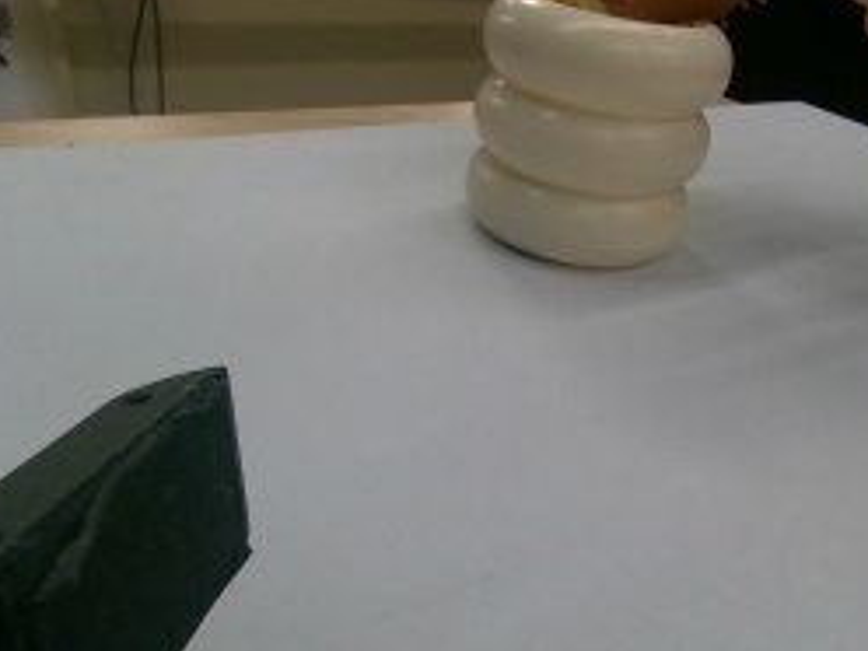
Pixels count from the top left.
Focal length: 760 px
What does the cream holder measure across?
9.8 cm
